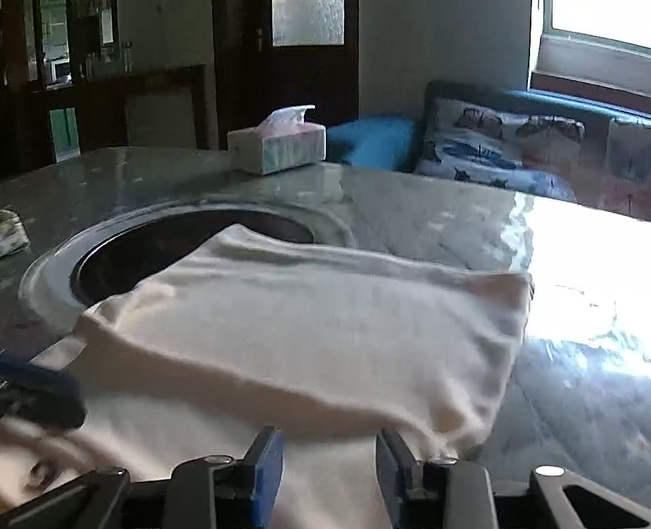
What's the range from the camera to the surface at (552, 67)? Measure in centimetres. 215.9 cm
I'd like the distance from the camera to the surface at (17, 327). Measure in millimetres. 329 mm
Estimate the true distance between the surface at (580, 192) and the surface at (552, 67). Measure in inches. 37.6 in
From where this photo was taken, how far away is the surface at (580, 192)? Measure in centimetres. 160.2 cm
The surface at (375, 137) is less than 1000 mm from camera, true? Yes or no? No
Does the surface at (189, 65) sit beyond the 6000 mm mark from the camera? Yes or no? No
